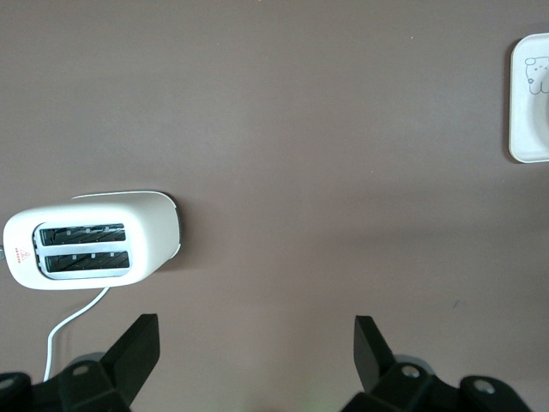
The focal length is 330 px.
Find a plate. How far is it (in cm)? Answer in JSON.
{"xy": [528, 116], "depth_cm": 59.0}
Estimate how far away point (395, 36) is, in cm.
58.0
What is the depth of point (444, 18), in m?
0.574
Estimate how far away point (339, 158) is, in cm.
61.5
